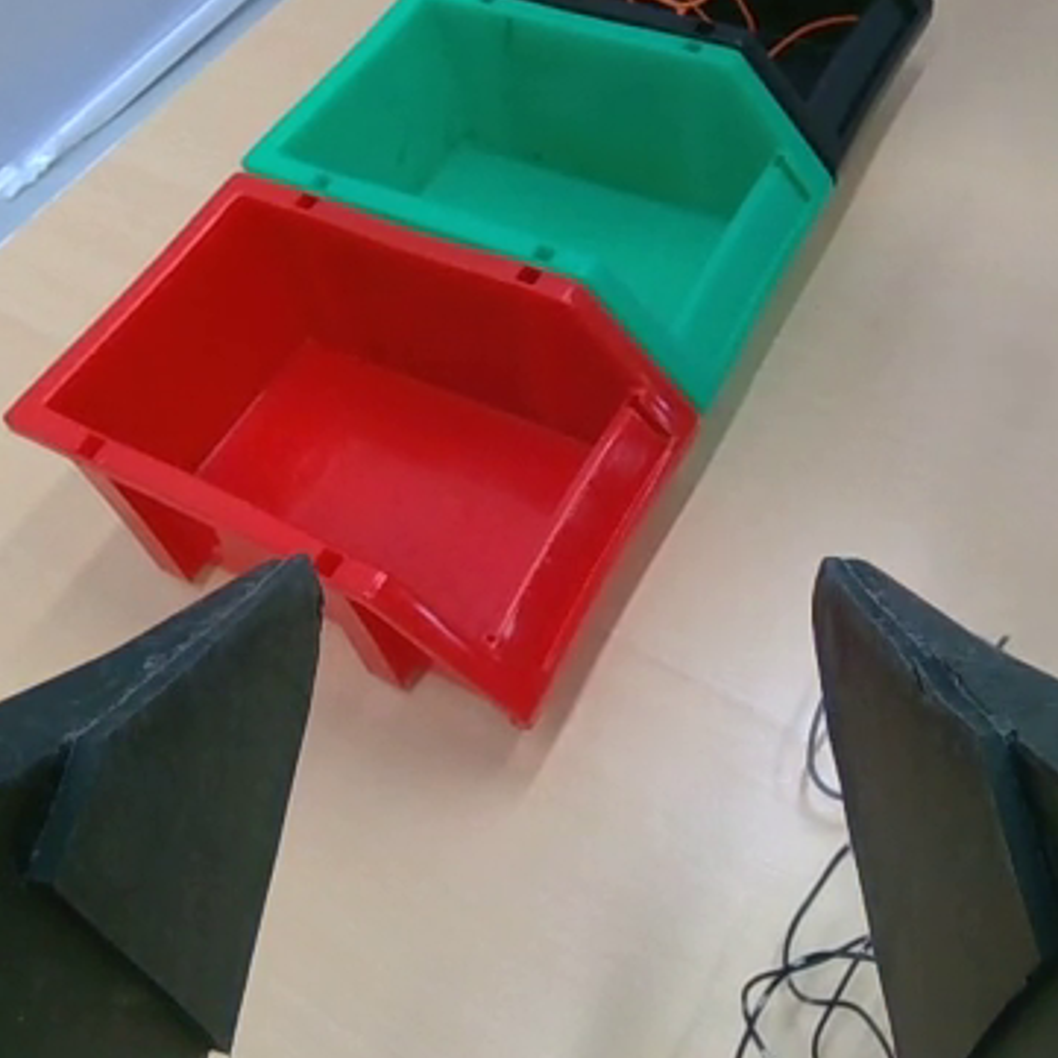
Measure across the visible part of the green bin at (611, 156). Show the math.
Real size ≈ 18.4 cm
Edges: (360, 42), (786, 265)
Apparent size = √((786 − 360)² + (265 − 42)²) = 481 px
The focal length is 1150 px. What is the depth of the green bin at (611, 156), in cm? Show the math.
Distance = focal length × real size ÷ apparent size = 1150 × 18.4 ÷ 481 = 44.0 cm
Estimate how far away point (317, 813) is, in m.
0.350
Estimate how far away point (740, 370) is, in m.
0.430
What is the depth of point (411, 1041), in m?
0.311
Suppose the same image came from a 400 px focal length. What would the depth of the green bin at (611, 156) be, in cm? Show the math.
Distance = focal length × real size ÷ apparent size = 400 × 18.4 ÷ 481 = 15.3 cm
